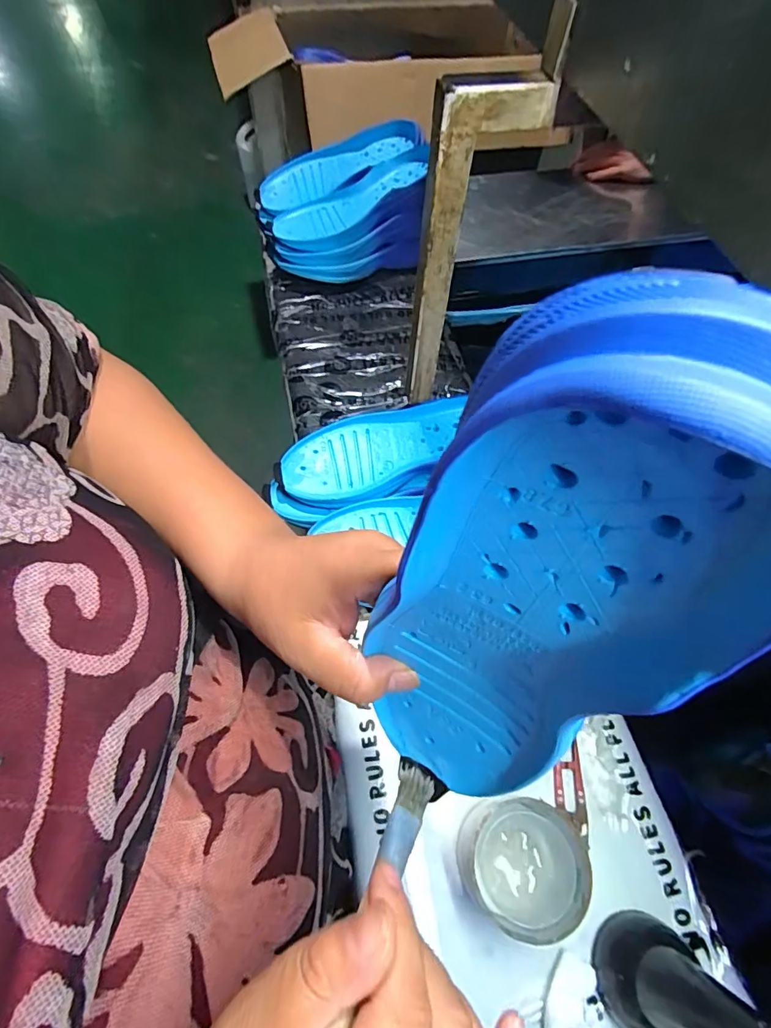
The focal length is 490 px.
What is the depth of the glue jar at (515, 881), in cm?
35.6
